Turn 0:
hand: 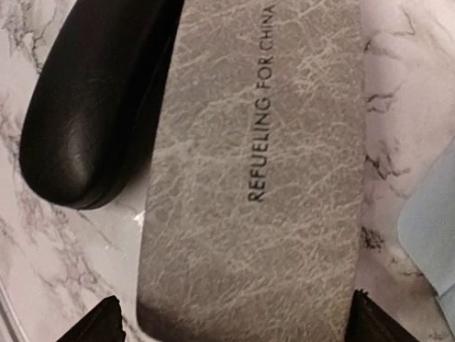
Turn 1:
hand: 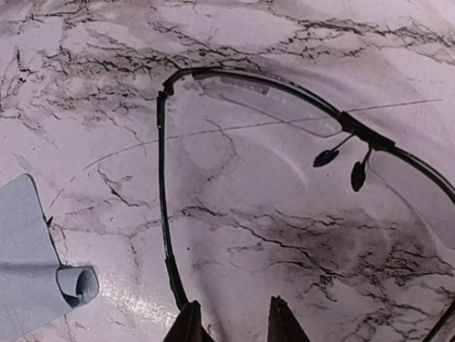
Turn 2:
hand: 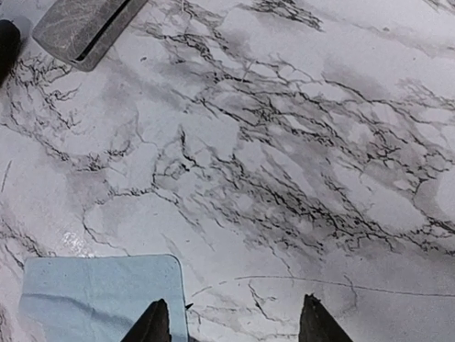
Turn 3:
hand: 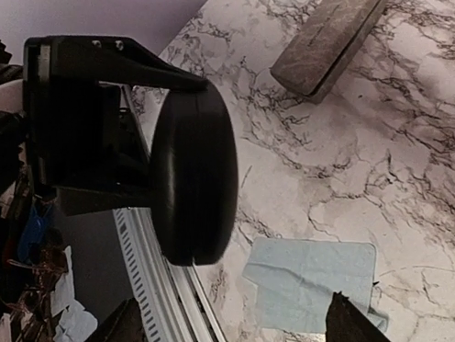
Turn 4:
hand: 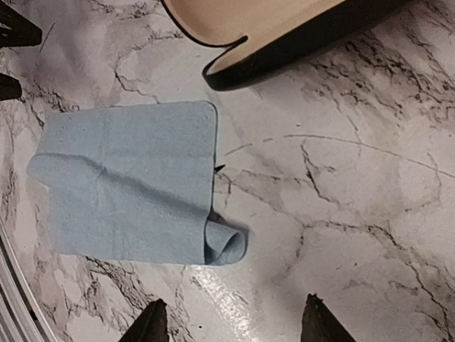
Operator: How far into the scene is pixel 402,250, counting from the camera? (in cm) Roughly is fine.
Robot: 12 centimetres.
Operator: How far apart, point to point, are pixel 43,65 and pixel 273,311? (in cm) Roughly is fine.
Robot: 24 centimetres.
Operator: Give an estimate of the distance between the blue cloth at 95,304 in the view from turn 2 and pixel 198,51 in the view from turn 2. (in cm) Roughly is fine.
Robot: 20 centimetres.
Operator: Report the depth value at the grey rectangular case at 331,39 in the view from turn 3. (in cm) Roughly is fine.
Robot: 31 centimetres.
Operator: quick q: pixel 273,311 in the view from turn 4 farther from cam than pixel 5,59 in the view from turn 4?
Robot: No.
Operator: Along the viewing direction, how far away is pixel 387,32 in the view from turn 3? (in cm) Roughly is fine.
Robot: 31 centimetres.
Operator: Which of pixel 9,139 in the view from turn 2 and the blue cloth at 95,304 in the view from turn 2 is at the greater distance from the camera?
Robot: Pixel 9,139 in the view from turn 2.
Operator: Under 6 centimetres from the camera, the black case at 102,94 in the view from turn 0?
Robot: No.
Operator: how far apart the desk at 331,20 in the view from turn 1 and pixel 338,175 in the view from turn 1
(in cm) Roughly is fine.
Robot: 8 centimetres.
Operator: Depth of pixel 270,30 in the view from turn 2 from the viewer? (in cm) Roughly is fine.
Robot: 23 centimetres.
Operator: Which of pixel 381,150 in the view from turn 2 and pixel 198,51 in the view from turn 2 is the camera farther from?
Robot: Pixel 198,51 in the view from turn 2.
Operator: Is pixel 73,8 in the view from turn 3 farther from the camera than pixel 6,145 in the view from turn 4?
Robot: Yes.
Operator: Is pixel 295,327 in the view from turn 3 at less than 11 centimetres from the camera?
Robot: No.
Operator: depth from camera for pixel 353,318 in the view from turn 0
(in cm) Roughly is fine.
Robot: 9 centimetres.
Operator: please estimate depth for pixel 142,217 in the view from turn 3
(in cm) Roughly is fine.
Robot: 49 centimetres.
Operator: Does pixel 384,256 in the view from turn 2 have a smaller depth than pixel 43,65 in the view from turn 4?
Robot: Yes.
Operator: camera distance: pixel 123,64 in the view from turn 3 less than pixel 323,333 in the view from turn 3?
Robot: Yes.
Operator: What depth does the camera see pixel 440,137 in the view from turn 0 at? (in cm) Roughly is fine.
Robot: 11 centimetres.
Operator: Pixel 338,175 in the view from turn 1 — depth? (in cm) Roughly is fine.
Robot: 14 centimetres.
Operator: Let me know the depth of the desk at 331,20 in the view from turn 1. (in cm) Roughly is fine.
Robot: 15 centimetres.
